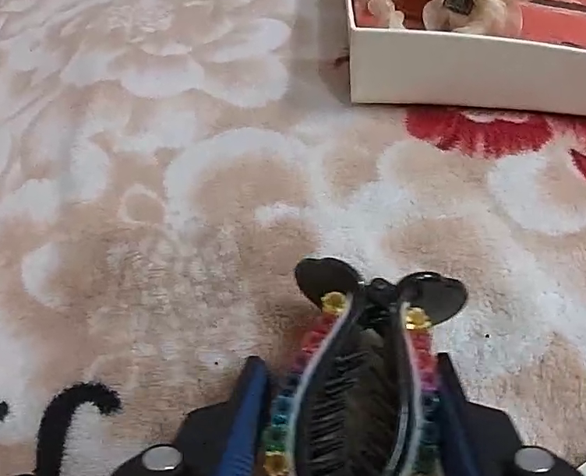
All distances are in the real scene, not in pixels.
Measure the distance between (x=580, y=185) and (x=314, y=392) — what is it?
131 mm

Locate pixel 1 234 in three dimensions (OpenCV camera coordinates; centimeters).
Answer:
(-11.6, -0.2, 16.6)

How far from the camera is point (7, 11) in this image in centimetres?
35.3

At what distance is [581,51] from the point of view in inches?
6.25

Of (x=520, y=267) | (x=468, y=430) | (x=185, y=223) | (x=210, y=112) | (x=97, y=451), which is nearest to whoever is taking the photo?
(x=468, y=430)

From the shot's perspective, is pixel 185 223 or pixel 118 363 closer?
pixel 118 363

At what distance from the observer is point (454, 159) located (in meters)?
0.173

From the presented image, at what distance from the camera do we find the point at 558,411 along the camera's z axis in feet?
0.358

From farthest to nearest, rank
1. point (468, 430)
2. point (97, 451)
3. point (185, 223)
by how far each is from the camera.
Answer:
point (185, 223) > point (97, 451) > point (468, 430)

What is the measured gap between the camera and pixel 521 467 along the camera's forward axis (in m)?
0.069

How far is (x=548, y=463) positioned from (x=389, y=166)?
0.405 ft

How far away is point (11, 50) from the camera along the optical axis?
0.929 ft

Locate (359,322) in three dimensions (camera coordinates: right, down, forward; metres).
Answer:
(0.016, 0.021, 0.117)

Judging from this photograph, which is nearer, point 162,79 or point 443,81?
point 443,81

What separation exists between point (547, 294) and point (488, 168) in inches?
2.23

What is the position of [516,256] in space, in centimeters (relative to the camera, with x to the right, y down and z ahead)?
(7.1, 0.6, 14.3)

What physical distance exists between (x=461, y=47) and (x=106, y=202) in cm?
14.6

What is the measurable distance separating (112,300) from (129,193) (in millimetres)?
46

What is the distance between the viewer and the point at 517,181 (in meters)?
0.164

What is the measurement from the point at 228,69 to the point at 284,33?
0.145 ft

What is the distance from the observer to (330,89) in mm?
206

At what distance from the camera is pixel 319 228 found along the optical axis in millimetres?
156

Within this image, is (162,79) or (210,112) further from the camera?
(162,79)
